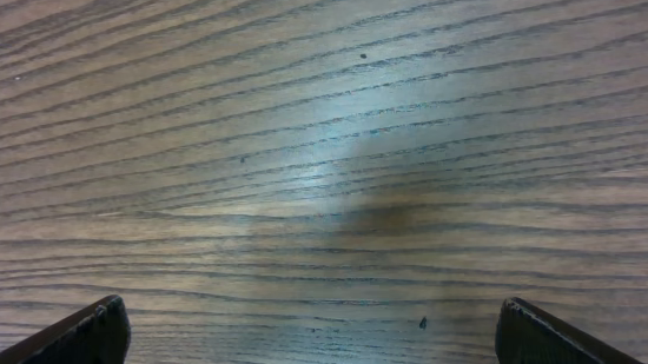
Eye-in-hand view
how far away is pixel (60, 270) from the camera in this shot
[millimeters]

178 mm.

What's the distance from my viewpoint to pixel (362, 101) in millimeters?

156 mm.

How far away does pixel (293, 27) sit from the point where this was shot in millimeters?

158 mm.

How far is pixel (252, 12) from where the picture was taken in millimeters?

160 mm.

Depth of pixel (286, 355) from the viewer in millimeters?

166 mm.

